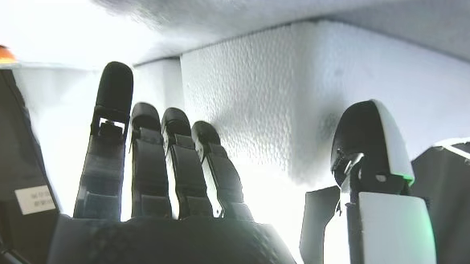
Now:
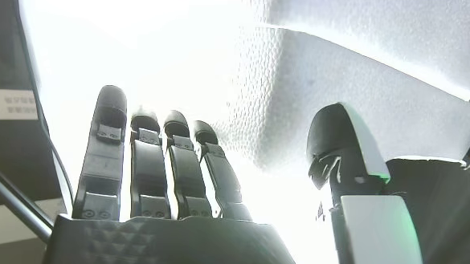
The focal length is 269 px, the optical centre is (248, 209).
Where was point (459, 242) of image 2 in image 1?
[439, 251]
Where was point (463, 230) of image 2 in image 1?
[438, 240]
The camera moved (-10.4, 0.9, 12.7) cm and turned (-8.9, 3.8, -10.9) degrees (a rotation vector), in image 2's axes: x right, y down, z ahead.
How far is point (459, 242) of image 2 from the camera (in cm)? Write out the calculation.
In image 1: (439, 251)
Lens distortion: too large to triangulate
Depth by eye ≈ 82.1 cm
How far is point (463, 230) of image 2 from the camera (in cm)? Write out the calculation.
In image 1: (438, 240)
Lens distortion: too large to triangulate
Depth by eye ≈ 80.5 cm
